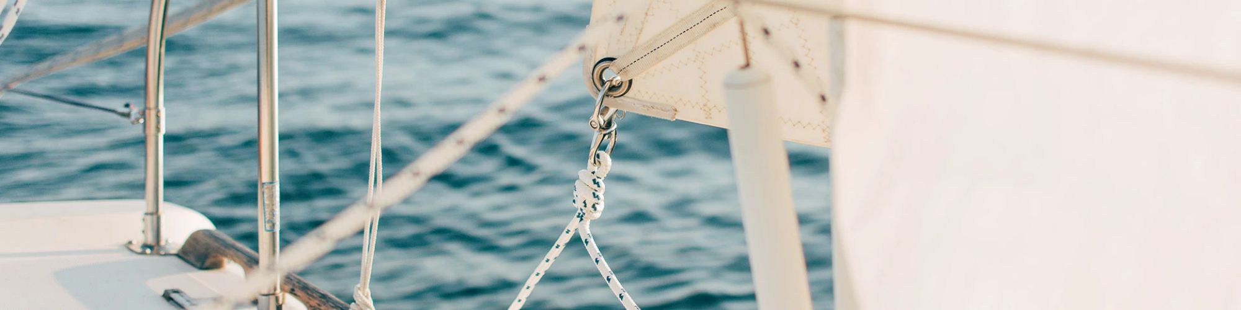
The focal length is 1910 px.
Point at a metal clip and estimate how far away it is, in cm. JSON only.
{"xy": [603, 123], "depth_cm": 213.0}
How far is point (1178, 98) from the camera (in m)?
1.387
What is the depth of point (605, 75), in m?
2.073
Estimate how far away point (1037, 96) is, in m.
1.438
